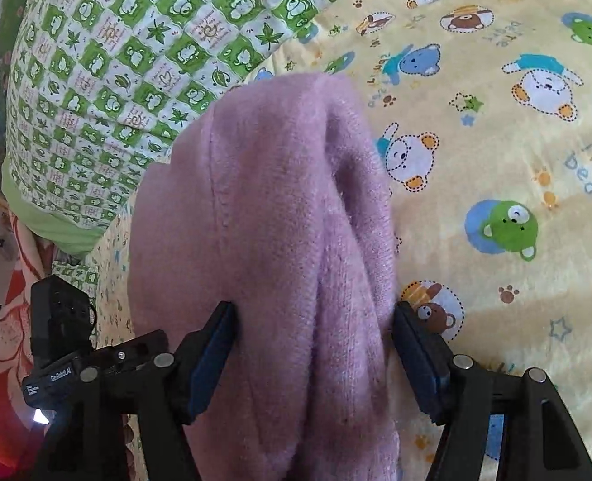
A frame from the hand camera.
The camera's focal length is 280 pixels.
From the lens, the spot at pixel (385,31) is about 14.2 cm away.
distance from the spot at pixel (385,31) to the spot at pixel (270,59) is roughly 13.6 cm
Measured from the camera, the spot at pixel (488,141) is 8.9 cm away.
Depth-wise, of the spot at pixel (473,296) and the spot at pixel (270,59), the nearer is the spot at pixel (473,296).
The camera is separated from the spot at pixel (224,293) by 12.3 cm.
